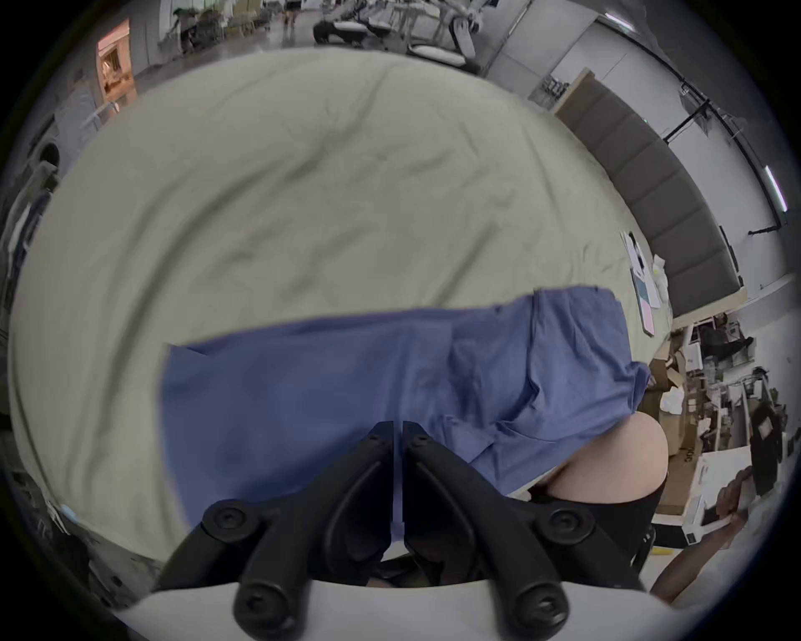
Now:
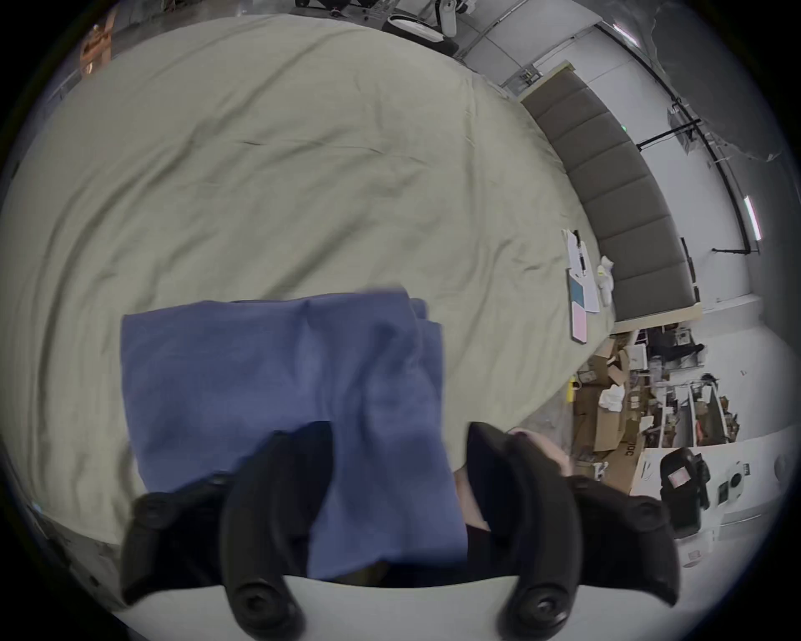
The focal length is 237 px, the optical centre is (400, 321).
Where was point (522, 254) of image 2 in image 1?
[598, 257]
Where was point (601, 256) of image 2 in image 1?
[653, 254]
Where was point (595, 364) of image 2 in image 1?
[655, 368]
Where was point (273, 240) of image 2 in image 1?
[431, 241]
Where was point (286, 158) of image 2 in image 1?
[416, 172]
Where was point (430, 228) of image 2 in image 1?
[537, 236]
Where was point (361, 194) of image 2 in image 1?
[484, 206]
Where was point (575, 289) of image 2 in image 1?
[639, 286]
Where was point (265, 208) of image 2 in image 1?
[415, 213]
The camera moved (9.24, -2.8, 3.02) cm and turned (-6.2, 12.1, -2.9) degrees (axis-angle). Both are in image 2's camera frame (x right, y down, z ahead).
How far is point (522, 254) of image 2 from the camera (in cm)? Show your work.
In image 1: (598, 257)
Lens distortion: too large to triangulate
Depth by eye: about 34.5 cm
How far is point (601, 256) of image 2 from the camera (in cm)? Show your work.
In image 1: (653, 254)
Lens distortion: too large to triangulate
Depth by eye: about 65.4 cm
